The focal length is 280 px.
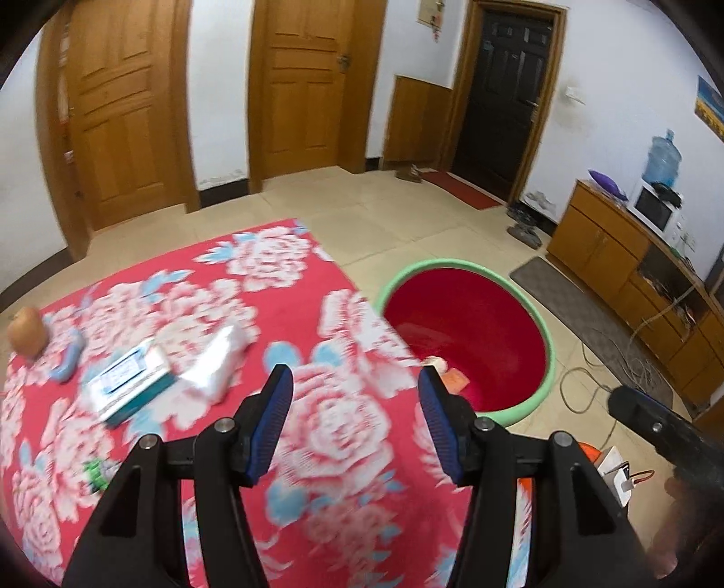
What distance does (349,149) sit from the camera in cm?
207.1

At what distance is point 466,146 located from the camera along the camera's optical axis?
2.312 metres

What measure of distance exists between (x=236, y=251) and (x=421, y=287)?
26.7cm

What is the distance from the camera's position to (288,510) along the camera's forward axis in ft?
0.489

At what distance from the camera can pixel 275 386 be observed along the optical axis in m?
0.094

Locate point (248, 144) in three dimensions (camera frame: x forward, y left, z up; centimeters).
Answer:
(146.8, 69.8, 98.5)

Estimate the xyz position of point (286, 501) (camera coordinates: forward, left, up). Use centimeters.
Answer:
(15.4, 5.1, -14.3)

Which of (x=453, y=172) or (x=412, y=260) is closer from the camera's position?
(x=412, y=260)

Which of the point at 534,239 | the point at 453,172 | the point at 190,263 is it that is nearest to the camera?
the point at 190,263

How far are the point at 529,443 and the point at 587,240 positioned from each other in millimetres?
1794

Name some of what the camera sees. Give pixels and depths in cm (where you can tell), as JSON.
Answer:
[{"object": "worktop", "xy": [317, 434], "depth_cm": 19.6}, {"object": "orange-brown round fruit", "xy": [27, 333]}, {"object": "dark door", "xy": [507, 95], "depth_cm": 170.9}, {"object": "white packet", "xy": [217, 362], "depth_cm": 20.2}, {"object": "small green scrap", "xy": [95, 473]}, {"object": "wooden cabinet", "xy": [634, 272]}]

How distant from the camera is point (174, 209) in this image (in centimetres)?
152.1

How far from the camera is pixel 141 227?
1.347 metres

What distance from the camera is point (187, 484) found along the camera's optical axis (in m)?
0.146

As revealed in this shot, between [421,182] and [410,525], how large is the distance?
2.406 metres

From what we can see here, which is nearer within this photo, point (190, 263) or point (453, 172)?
point (190, 263)

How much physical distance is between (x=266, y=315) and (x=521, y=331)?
347 mm

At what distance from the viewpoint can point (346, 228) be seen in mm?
1483
